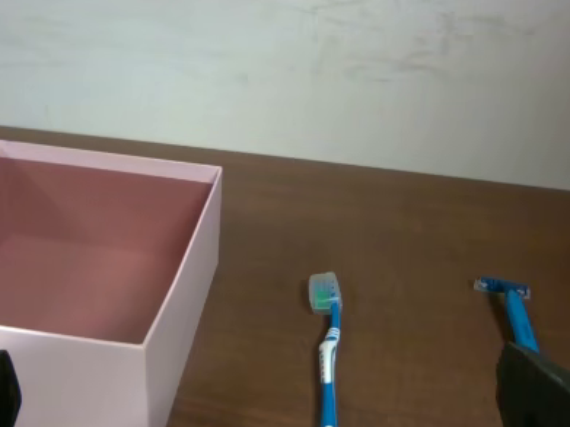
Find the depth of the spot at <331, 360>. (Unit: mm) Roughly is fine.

316

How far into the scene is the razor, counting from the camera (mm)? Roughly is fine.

375

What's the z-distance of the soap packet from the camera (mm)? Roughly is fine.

not in this picture

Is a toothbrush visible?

yes

